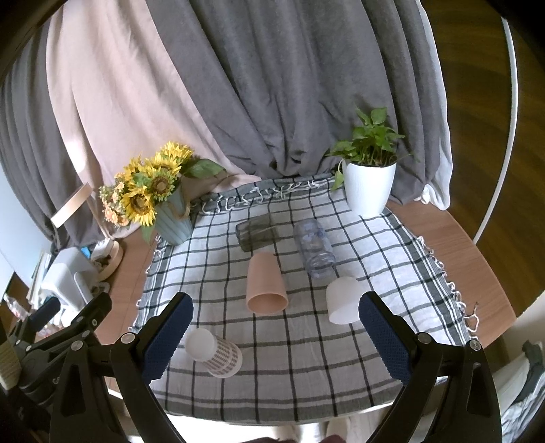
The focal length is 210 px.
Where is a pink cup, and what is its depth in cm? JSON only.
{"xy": [265, 288], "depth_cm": 34.3}
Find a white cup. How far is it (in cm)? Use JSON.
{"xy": [220, 355], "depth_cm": 26.4}
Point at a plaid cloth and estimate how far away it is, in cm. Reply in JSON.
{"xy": [307, 368], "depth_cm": 28.8}
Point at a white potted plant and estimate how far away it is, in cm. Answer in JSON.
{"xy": [360, 154], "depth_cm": 44.0}
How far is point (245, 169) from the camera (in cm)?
69.8
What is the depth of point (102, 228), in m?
0.610
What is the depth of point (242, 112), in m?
0.472
